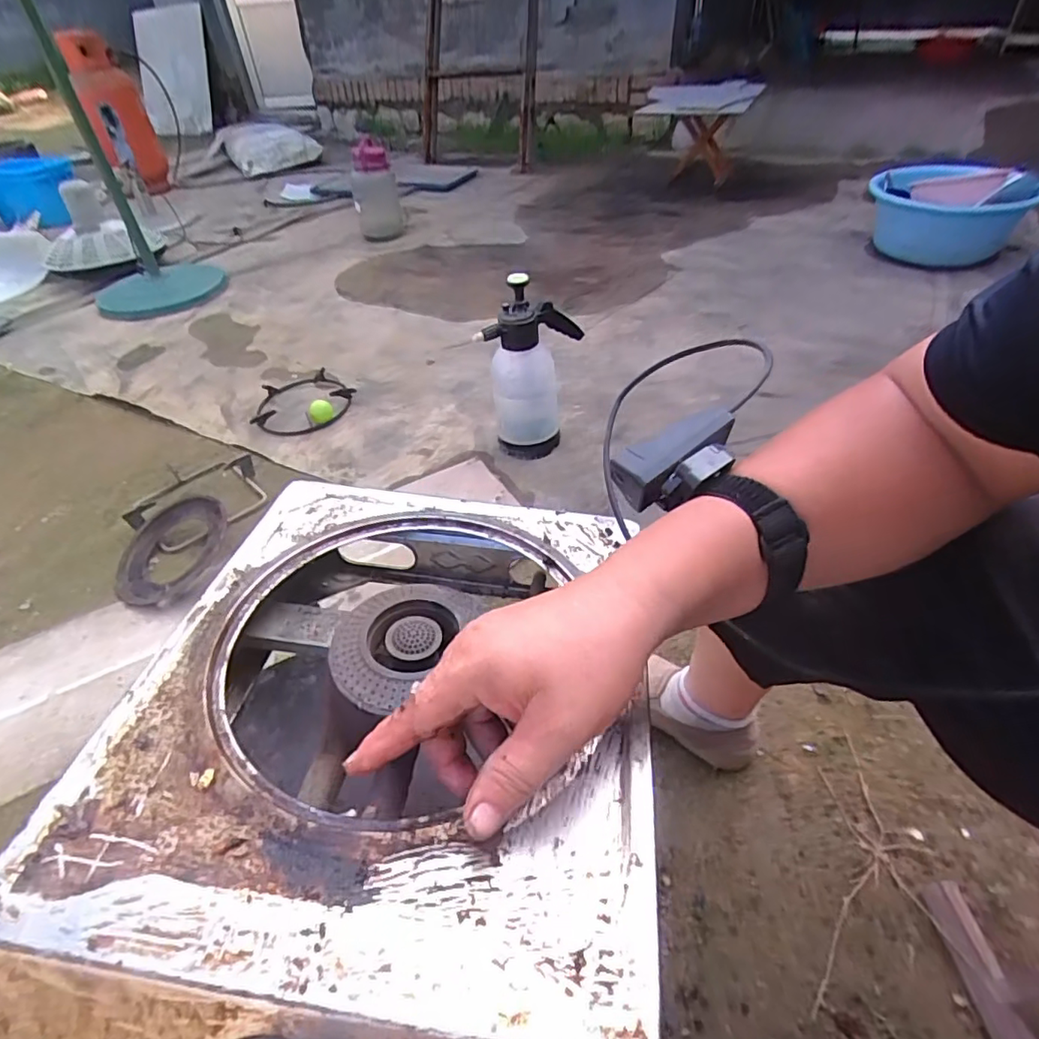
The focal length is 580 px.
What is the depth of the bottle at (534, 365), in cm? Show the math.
Edges: (544, 302), (510, 454)
Physical size ≈ 29.9 cm
Size in the image = sqrt((544 - 510)^2 + (454 - 302)^2) = 156 px
Distance = focal length * physical size / size in the image = 580 * 29.9 / 156 = 111.2 cm
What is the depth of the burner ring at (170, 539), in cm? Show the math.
Edges: (213, 497), (127, 606)
Physical size ≈ 24.5 cm
Size in the image = sqrt((213 - 127)^2 + (606 - 497)^2) = 139 px
Distance = focal length * physical size / size in the image = 580 * 24.5 / 139 = 102.2 cm
